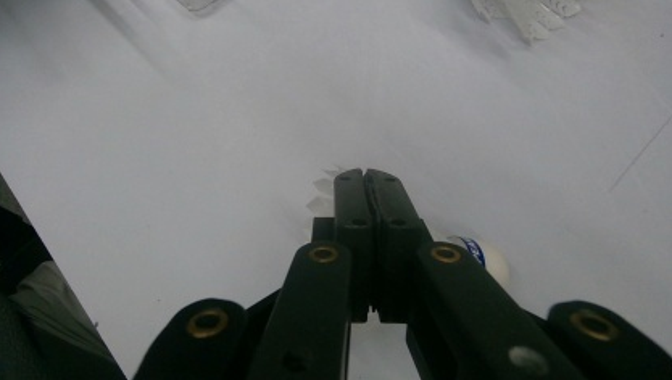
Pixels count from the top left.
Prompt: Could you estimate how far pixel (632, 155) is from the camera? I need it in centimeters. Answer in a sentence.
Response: From where the picture was taken, pixel (632, 155) is about 16 cm away.

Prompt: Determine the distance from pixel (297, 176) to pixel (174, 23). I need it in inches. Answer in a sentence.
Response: The distance of pixel (297, 176) from pixel (174, 23) is about 5 in.

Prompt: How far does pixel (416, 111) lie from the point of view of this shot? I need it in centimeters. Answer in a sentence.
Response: Pixel (416, 111) sits 18 cm from the camera.

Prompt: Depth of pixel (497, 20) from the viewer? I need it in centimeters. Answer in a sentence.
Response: From the lens, pixel (497, 20) is about 20 cm away.

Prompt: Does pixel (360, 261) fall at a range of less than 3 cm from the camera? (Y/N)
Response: N

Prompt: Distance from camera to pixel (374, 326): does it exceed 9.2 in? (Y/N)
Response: N

